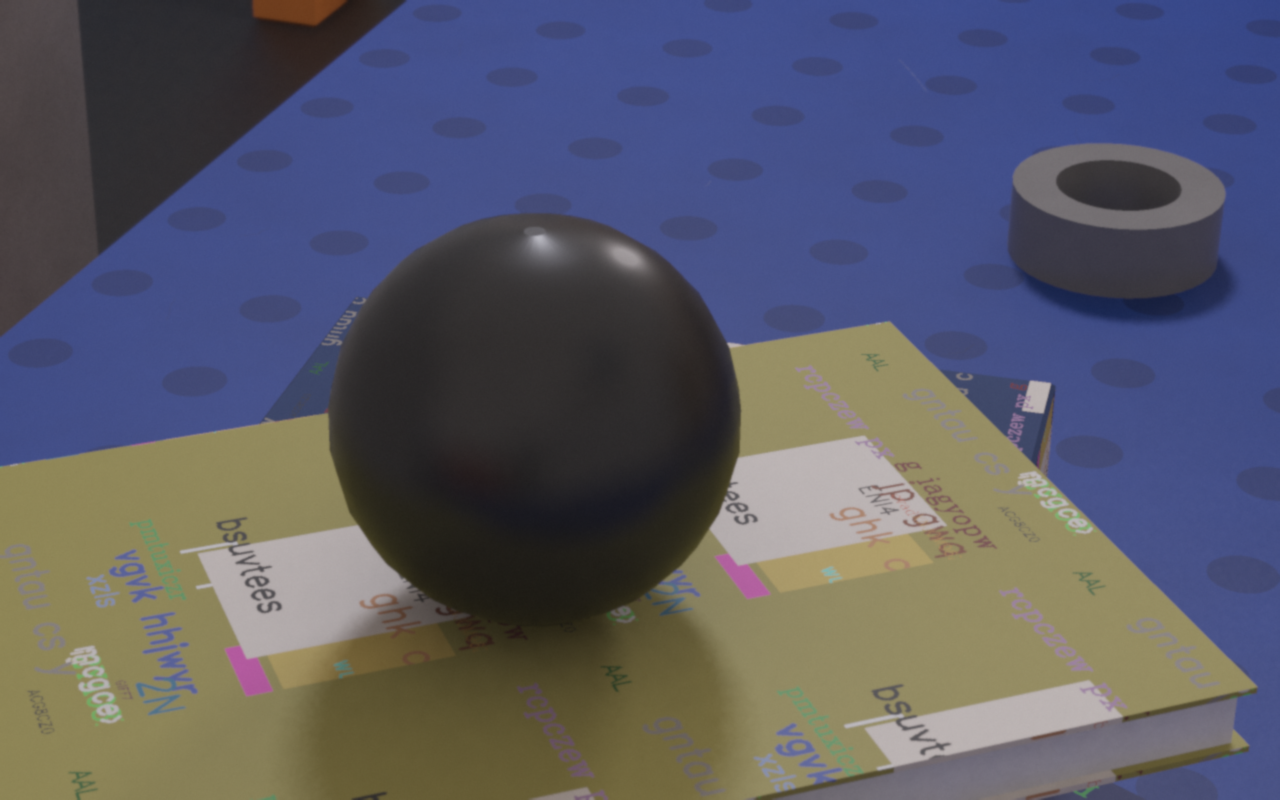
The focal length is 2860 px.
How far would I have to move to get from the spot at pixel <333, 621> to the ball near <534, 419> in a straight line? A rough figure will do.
Estimated: 5 centimeters.
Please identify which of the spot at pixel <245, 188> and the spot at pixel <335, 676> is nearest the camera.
The spot at pixel <335, 676> is the nearer one.
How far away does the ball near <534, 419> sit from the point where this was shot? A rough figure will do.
I'd say 37 centimeters.
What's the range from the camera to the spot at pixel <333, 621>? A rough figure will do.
I'd estimate 40 centimeters.
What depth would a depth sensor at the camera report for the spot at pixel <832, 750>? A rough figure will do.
It's about 38 centimeters away.
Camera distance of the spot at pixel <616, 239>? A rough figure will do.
Close to 38 centimeters.
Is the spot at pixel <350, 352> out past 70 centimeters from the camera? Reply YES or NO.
NO
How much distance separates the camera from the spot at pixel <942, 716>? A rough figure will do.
Close to 38 centimeters.
